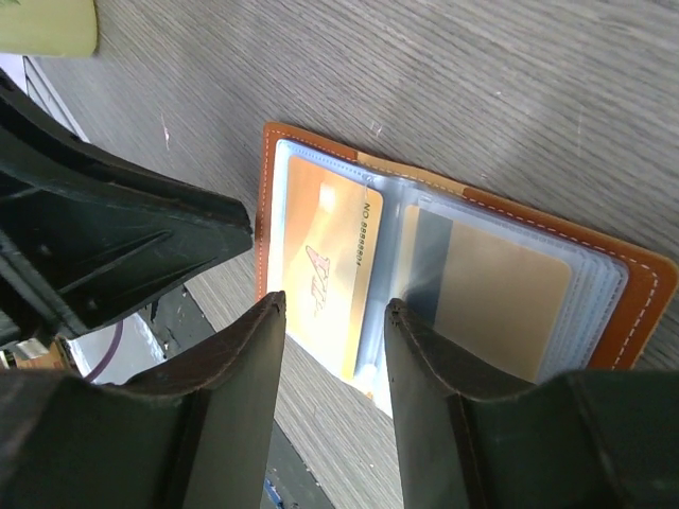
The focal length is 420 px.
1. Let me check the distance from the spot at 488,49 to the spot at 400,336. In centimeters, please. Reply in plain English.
As the crow flies, the spot at 488,49 to the spot at 400,336 is 8.2 cm.
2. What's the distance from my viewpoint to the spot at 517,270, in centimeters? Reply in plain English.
Looking through the camera, the spot at 517,270 is about 11.6 cm away.
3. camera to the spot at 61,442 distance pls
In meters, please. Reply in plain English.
The spot at 61,442 lies at roughly 0.036 m from the camera.
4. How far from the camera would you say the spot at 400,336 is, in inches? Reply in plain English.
The spot at 400,336 lies at roughly 4.3 in from the camera.
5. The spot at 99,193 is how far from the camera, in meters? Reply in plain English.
The estimated depth of the spot at 99,193 from the camera is 0.155 m.
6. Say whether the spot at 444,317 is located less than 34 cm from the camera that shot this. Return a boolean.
True
